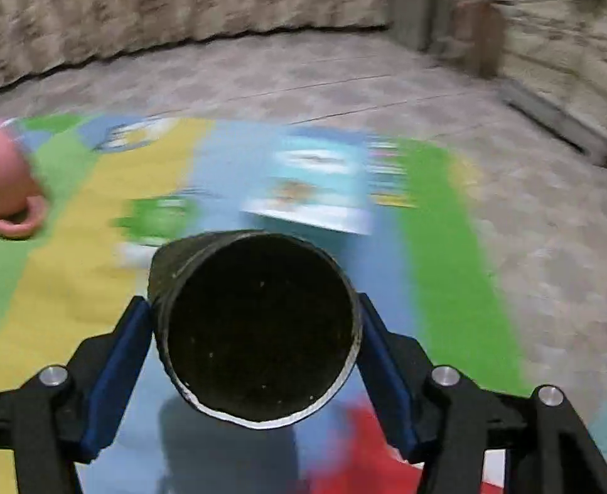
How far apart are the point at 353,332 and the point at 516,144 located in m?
1.793

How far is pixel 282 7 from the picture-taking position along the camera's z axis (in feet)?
7.418

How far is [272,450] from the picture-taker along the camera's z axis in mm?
190

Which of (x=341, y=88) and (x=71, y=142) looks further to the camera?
(x=341, y=88)

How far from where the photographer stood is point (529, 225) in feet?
3.734

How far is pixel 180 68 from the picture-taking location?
1841 mm

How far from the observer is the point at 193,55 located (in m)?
2.010

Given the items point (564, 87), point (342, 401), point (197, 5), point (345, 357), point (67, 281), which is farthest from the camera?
point (197, 5)

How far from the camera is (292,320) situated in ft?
0.382

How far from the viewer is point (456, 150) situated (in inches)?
56.25

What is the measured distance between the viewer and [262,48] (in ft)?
7.043

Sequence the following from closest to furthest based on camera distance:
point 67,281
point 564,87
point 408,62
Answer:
point 67,281
point 564,87
point 408,62

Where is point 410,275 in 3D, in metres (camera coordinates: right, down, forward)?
(0.082, 0.023, 0.289)

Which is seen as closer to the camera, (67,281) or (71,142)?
(67,281)

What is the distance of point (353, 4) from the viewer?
2.434m

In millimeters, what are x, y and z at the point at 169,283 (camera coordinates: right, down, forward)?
(-35, 10, 98)

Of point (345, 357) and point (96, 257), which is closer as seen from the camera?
point (345, 357)

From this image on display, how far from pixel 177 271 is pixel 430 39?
2.818m

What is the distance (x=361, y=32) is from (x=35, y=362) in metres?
3.021

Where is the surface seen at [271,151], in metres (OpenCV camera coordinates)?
(-0.032, -0.098, 0.391)

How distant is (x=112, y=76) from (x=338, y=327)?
213.9 centimetres

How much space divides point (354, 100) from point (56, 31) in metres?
1.711

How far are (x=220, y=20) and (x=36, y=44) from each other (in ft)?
3.877
